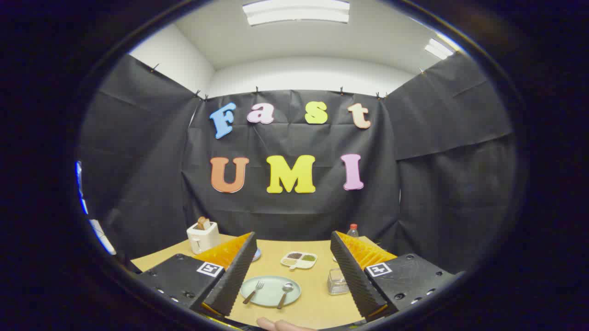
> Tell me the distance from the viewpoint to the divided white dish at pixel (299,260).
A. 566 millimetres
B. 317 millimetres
A
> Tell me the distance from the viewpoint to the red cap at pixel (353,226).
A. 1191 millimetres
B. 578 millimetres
B
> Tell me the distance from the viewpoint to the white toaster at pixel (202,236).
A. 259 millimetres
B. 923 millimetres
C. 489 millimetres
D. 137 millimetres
C
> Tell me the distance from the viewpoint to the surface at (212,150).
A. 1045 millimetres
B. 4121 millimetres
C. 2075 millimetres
A
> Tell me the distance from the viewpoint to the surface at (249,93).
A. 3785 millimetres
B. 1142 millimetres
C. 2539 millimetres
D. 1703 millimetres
B
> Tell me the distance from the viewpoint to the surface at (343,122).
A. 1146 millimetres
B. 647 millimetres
A
